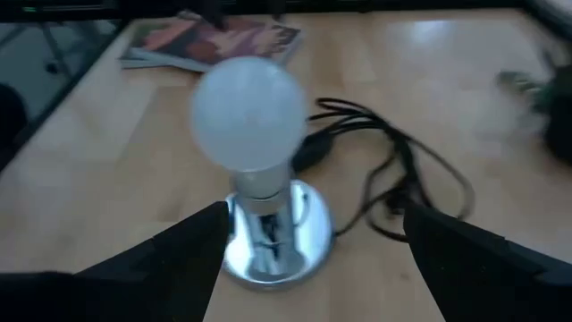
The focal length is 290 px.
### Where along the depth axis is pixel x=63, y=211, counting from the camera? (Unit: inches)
10.6 in.

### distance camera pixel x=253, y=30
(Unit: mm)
466 mm.

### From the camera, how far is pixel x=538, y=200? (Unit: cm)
26.0 cm.

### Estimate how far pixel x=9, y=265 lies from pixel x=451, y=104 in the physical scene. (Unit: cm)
47.0 cm.

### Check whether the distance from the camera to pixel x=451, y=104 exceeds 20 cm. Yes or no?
Yes.

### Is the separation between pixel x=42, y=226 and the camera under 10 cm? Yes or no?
No.

